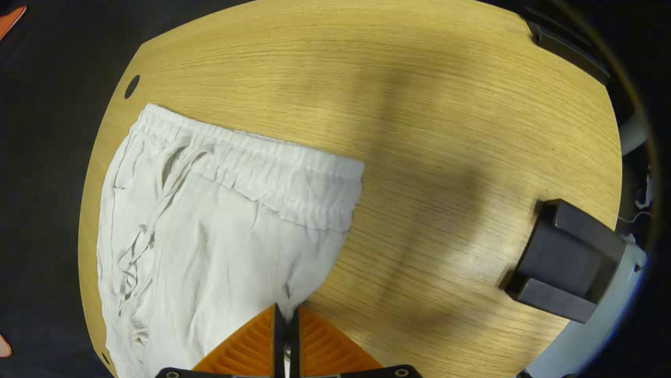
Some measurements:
**Question:** Is pixel (x=86, y=112) in front of the elastic waistband at (x=257, y=166), as seen from the camera? (Y/N)
**Answer:** N

**Question:** Could you check which is nearer to the camera, pixel (x=356, y=266) or the trousers at (x=202, y=251)?
**Answer:** pixel (x=356, y=266)

**Question:** What depth does the camera see pixel (x=442, y=119) at?
**Answer:** 0.132 m

**Question:** Give me the range from the camera to the table at (x=404, y=111).
**Answer:** 0.141 m

